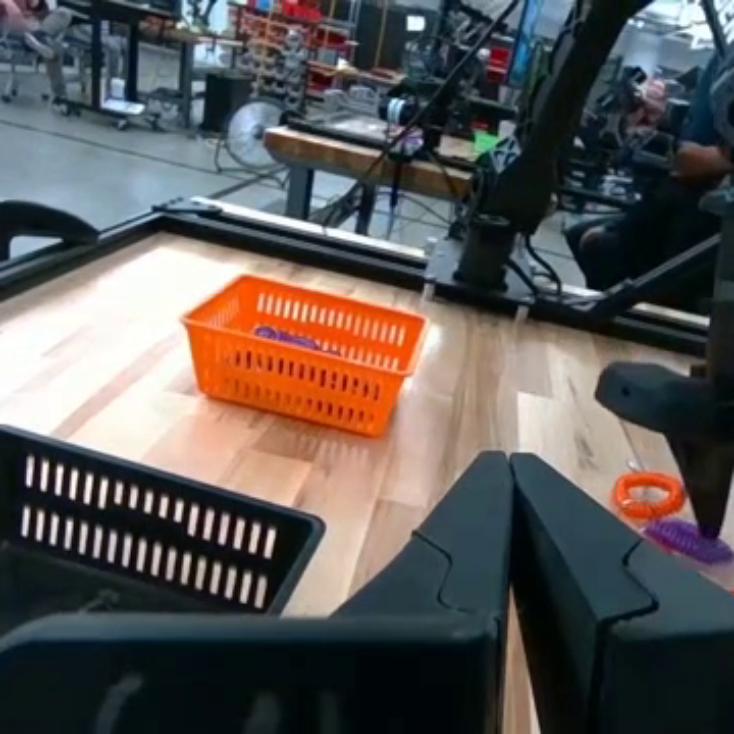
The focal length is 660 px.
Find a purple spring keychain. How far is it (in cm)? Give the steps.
Position in the image: (671, 531)
Endpoints: (650, 524), (733, 557)
Span in pixels = √((733 − 650)² + (557 − 524)²) = 89 px
True span ≈ 5.2 cm
Depth = focal length × true span / span in pixels = 660 × 5.2 / 89 = 38.6 cm
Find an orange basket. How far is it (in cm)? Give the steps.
Position in the image: (333, 386)
Endpoints: (184, 323), (404, 378)
Span in pixels = √((404 − 184)² + (378 − 323)²) = 227 px
True span ≈ 14.3 cm
Depth = focal length × true span / span in pixels = 660 × 14.3 / 227 = 41.6 cm
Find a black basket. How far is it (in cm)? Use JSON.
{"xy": [25, 529], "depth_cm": 29.3}
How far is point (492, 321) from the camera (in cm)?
72.7
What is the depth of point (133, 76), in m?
4.205
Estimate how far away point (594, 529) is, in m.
0.077
